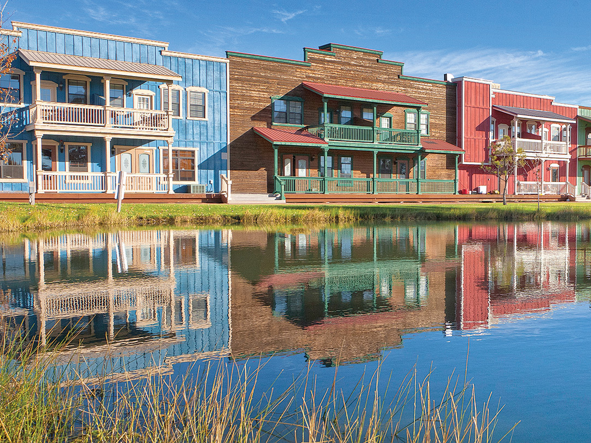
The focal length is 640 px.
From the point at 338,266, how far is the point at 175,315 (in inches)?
218

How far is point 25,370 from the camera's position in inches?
201

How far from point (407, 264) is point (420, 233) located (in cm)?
825

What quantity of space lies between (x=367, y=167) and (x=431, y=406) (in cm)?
3450

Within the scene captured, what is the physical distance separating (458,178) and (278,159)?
1333 centimetres

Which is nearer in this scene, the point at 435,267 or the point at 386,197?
the point at 435,267

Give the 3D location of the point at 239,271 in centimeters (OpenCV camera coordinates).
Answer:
(-109, 100, 1299)

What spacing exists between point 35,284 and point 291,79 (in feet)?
88.7

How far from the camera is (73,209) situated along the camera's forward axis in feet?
83.3

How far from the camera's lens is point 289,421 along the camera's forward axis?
491 cm

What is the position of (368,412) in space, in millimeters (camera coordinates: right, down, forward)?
(587, 1529, 5088)

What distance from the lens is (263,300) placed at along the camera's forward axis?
9961 millimetres

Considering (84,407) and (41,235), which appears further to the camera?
(41,235)

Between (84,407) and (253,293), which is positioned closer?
(84,407)

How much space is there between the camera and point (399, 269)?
522 inches

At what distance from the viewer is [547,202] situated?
131 ft

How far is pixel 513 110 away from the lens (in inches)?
1677

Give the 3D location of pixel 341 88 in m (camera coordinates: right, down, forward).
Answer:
(2.76, -7.87, 37.72)

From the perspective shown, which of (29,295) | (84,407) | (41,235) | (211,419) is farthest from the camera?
(41,235)

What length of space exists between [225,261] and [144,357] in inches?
304

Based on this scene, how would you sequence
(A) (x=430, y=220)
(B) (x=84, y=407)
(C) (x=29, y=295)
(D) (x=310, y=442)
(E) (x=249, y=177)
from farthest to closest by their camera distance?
(E) (x=249, y=177) → (A) (x=430, y=220) → (C) (x=29, y=295) → (B) (x=84, y=407) → (D) (x=310, y=442)

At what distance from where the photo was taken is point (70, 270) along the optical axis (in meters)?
12.8

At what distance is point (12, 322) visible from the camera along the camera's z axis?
27.3 ft
